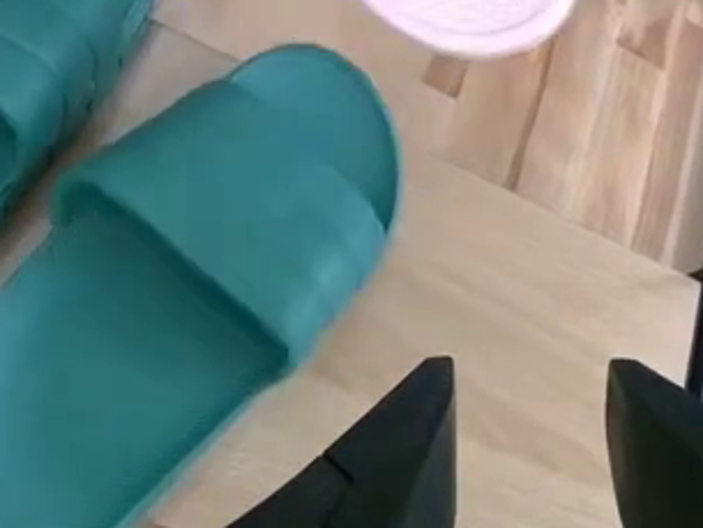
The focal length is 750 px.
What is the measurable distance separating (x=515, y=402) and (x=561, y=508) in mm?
52

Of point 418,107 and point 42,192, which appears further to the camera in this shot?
point 418,107

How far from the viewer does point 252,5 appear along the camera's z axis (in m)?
0.42

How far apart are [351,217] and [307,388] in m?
0.08

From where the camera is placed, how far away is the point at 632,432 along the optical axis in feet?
0.31

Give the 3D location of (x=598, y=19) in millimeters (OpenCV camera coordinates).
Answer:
(165, -164, 483)

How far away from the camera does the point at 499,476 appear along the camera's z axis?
33.1 cm

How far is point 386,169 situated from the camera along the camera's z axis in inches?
12.47

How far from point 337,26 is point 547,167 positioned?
0.15 meters

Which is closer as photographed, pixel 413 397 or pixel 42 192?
pixel 413 397

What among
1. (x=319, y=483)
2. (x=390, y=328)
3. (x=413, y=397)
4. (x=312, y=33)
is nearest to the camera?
(x=319, y=483)

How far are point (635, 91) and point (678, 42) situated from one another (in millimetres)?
62

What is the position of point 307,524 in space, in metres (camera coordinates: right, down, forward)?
(-0.003, 0.021, 0.063)

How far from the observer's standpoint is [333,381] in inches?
12.87

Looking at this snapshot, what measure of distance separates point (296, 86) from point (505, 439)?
17.9cm

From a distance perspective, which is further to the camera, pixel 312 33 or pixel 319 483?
pixel 312 33

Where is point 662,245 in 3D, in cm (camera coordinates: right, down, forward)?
(19.2, -1.2, 44.2)

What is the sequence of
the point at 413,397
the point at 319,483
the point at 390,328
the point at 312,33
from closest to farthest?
1. the point at 319,483
2. the point at 413,397
3. the point at 390,328
4. the point at 312,33

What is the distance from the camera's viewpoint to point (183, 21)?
0.41 m

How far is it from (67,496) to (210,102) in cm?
14.3

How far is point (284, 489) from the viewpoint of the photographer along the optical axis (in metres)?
0.07

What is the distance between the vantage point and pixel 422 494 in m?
0.07

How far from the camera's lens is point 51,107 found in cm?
27.8
